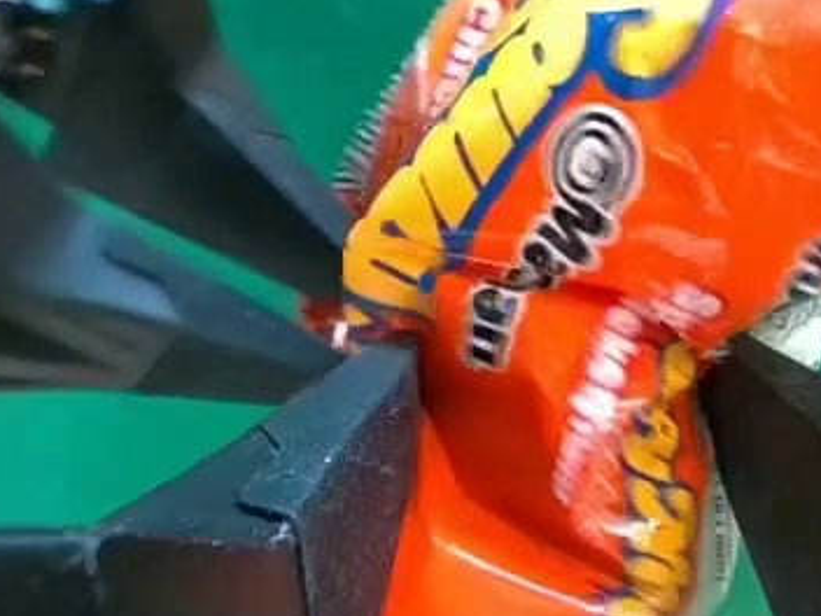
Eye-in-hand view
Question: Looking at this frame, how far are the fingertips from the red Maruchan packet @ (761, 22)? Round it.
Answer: about 6 cm

